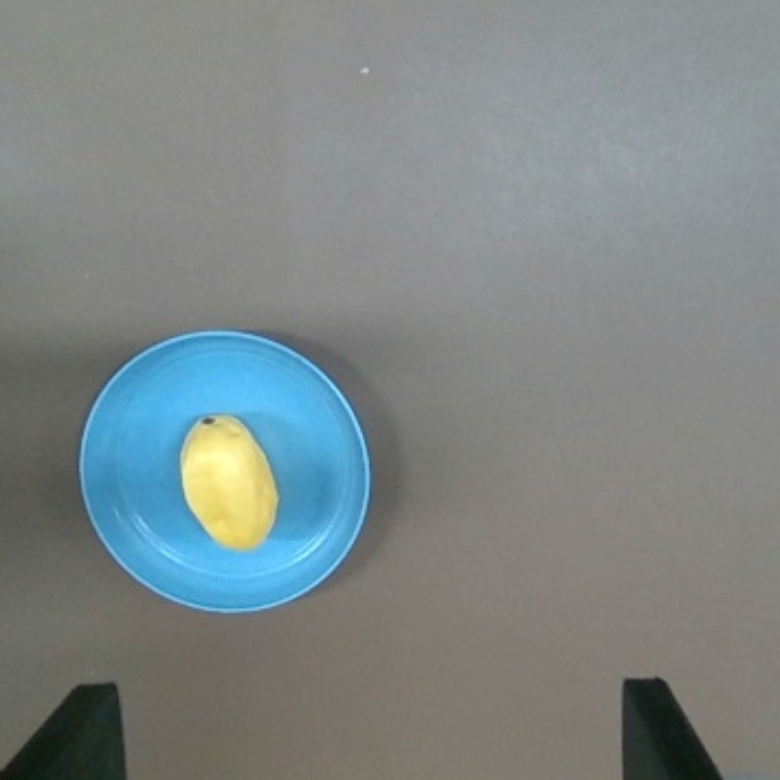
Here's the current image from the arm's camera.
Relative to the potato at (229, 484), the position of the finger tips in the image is lower.
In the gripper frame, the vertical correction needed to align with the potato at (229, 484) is 4.3 centimetres down.
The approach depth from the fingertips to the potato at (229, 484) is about 36.2 centimetres.
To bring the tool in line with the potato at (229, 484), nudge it left.
